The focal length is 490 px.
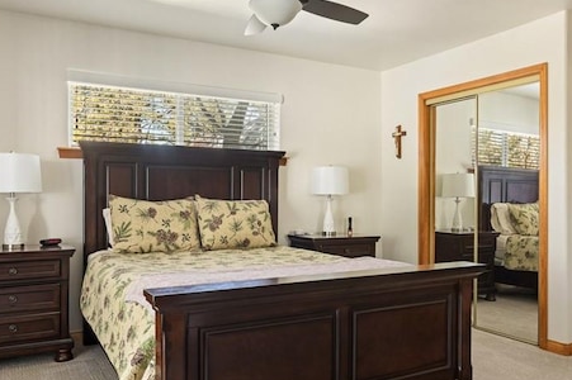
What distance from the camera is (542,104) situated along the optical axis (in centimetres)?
376

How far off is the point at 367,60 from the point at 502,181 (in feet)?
5.97

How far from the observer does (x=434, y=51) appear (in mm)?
4649

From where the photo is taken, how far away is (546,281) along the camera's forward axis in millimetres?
3692

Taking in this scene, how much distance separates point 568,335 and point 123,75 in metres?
4.00

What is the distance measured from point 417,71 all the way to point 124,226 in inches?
127

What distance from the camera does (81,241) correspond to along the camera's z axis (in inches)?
154

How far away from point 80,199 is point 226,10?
186cm

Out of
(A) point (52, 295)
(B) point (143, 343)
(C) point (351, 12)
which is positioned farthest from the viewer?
(A) point (52, 295)

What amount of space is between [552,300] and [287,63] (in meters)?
3.13

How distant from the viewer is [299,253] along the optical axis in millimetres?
3594

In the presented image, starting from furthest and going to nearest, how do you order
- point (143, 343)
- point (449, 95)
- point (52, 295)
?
point (449, 95), point (52, 295), point (143, 343)

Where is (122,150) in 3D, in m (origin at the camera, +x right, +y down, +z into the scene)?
(-1.31, -0.32, 3.96)

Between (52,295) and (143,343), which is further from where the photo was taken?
(52,295)

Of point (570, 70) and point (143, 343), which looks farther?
point (570, 70)

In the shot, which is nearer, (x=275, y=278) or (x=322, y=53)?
(x=275, y=278)

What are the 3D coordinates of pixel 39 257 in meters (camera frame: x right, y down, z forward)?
(-1.67, 0.46, 3.35)

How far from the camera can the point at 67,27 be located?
12.9 feet

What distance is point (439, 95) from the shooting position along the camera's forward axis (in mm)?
4719

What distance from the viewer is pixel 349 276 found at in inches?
87.1

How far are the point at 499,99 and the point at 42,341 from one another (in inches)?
157

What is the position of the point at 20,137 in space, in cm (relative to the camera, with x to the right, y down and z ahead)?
(-201, -40, 377)

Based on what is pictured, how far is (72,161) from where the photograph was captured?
393 cm
